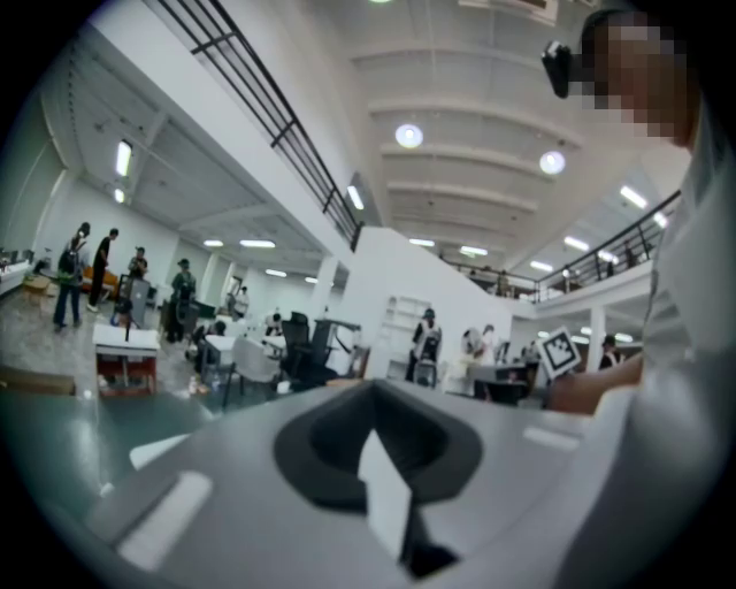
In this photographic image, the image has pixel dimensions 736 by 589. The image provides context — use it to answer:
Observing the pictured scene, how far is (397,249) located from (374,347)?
7.909 feet

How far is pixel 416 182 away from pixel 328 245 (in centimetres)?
457.2

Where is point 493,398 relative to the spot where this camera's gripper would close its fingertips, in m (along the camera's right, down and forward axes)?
(0.233, 0.147, 0.156)

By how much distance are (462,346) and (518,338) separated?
10.153ft

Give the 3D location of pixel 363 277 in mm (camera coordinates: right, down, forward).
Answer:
(-150, -433, 4154)

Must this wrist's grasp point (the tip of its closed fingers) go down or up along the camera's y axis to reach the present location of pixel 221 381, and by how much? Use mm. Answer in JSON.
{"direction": "down", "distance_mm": 936}

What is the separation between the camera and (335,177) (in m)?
3.35

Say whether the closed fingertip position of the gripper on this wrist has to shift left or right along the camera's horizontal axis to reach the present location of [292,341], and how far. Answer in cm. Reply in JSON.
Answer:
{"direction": "left", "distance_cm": 96.2}

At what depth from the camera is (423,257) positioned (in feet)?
12.98

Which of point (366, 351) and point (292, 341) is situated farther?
point (366, 351)

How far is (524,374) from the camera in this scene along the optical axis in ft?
0.72

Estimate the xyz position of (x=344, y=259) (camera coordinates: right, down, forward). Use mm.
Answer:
(-594, -838, 3918)

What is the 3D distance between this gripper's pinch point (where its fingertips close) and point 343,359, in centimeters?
284.5

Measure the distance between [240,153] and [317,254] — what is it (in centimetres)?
293.1

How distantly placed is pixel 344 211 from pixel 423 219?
4428 millimetres

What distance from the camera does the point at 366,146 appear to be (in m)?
3.67

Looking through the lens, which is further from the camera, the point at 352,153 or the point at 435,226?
the point at 435,226

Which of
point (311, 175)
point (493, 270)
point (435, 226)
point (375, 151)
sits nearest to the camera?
point (311, 175)

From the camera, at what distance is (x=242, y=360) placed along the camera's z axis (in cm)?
125.3

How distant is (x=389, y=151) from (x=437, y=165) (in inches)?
61.88

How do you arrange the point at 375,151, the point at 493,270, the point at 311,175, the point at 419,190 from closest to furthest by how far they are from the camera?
the point at 311,175, the point at 375,151, the point at 493,270, the point at 419,190

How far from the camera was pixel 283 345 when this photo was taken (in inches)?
103.42

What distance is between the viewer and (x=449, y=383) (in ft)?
10.53

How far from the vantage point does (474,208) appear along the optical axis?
5523 mm

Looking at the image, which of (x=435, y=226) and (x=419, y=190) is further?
(x=435, y=226)

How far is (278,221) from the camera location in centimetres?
292.3

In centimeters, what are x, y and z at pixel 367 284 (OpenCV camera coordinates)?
(-6.6, -26.1, 408.6)
